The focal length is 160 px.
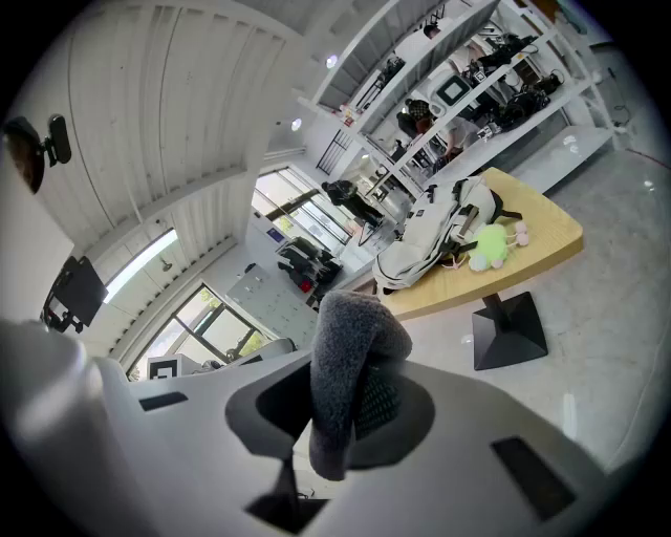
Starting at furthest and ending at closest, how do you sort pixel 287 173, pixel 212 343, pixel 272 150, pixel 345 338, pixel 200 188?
1. pixel 287 173
2. pixel 272 150
3. pixel 212 343
4. pixel 200 188
5. pixel 345 338

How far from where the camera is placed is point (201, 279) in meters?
2.65

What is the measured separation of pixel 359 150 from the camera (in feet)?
18.46

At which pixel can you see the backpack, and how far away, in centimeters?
(430, 244), 40.2 centimeters

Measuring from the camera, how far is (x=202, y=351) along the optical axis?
230.8cm

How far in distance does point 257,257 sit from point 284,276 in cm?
79.0

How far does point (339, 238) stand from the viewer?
19.506 feet

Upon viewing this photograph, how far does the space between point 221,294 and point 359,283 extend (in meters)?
2.69

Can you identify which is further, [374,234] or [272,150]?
[272,150]

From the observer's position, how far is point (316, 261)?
4.12 meters

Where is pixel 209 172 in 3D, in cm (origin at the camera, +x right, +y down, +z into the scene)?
(-172.8, -136.6, 161.8)

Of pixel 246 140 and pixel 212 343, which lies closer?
pixel 246 140

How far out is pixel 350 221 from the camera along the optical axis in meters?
6.63

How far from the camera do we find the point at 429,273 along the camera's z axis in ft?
1.41

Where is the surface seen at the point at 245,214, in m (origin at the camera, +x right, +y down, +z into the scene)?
(-1.781, -1.149, 2.819)

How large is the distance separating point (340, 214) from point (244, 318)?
548.6cm

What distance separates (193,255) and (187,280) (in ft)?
1.67

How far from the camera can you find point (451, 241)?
1.145 feet
